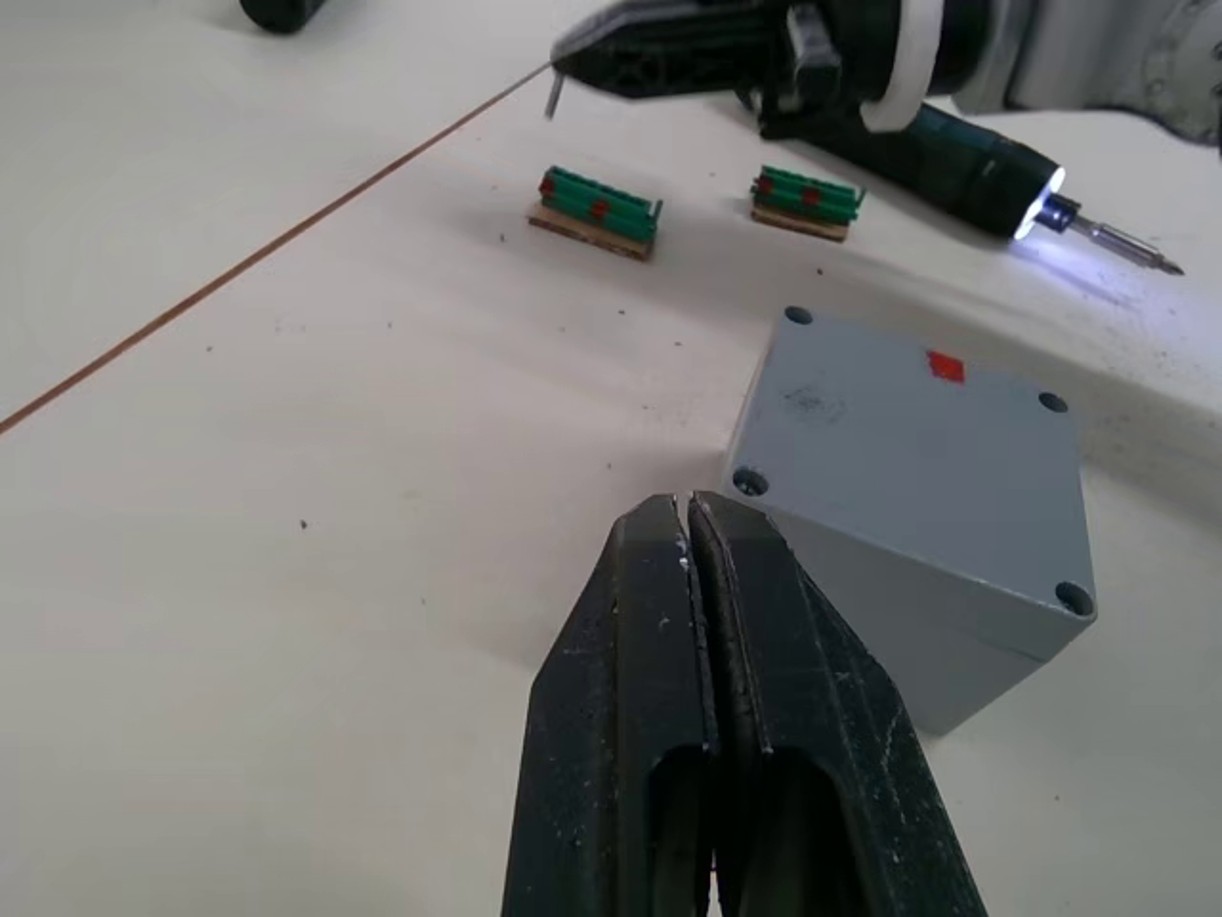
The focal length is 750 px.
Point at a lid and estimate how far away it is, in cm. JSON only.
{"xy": [930, 411], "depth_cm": 18.0}
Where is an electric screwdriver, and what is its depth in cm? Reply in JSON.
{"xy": [955, 163], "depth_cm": 35.1}
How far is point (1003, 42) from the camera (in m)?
0.234
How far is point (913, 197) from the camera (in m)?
0.379
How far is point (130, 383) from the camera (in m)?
0.222
